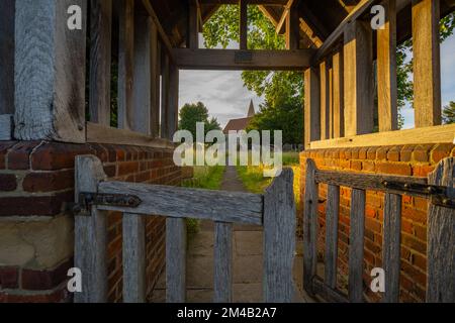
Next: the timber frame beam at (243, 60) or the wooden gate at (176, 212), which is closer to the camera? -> The wooden gate.
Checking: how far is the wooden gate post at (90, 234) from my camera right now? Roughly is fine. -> About 4 ft.
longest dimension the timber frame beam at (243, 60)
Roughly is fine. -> About 6 ft.
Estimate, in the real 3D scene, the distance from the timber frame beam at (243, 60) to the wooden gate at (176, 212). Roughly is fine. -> About 10 ft.
